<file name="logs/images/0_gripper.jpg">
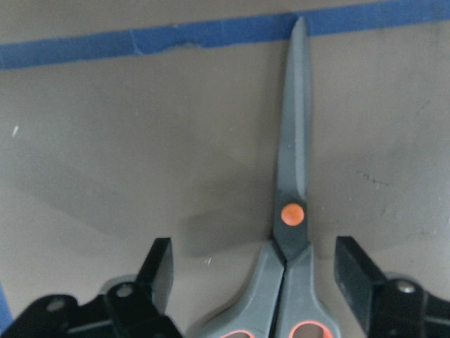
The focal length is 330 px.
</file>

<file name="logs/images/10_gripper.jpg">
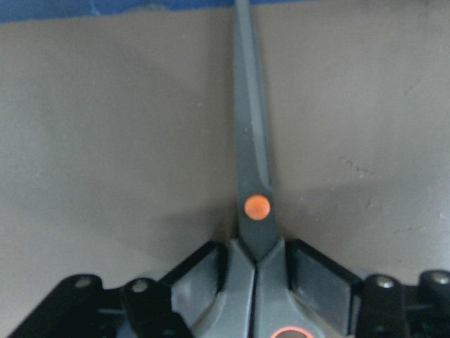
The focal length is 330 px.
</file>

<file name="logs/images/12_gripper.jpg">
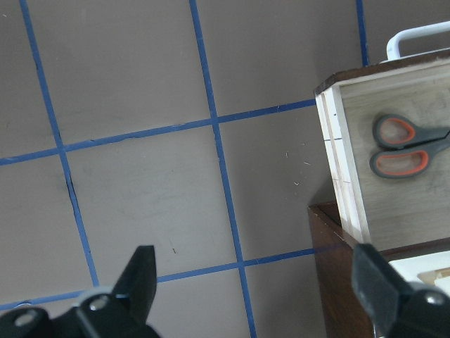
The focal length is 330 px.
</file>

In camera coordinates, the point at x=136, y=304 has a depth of 10.7 cm.
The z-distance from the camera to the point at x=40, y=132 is 49.6 cm.
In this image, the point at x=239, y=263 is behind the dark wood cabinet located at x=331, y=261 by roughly 9.2 cm.
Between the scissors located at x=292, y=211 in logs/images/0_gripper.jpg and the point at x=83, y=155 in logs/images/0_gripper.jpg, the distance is 10.0 cm.
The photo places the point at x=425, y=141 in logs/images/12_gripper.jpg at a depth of 39.0 cm.
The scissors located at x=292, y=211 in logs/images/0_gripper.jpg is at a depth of 15.4 cm.
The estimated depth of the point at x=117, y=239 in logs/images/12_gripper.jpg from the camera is 52.5 cm.
